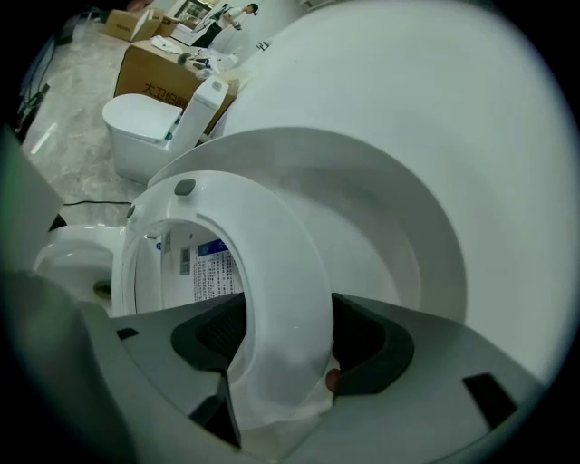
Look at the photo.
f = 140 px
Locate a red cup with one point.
not in this picture
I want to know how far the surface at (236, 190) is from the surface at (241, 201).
0.4 inches
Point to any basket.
not in this picture
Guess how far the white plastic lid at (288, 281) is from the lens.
2.9 inches
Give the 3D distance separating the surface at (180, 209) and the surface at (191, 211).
0.5 inches
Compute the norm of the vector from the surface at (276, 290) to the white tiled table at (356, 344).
not in view
